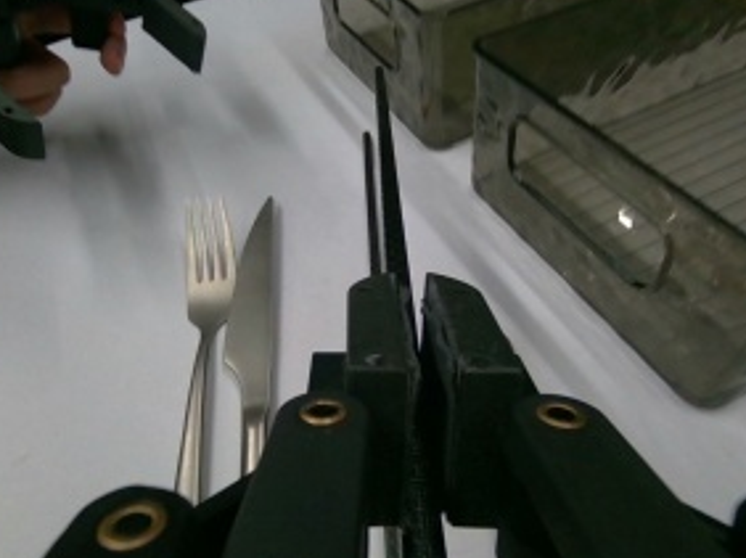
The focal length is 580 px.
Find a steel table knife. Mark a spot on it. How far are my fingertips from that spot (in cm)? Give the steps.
Where the fingertips would meet: at (397, 311), depth ≈ 11.2 cm
Steel table knife: at (247, 342), depth ≈ 24.3 cm
Forward = object depth - fingertip depth = 24.3 - 11.2 = 13.1 cm
Right of the fingertips ≈ -5.3 cm
Down from the fingertips ≈ 2.1 cm
Straight-line distance = √(forward² + right² + down²) = √(13.1² + (-5.3)² + 2.1²) = 14.3 cm
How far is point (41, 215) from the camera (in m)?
0.323
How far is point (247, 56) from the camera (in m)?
0.413
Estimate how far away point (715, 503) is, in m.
0.180
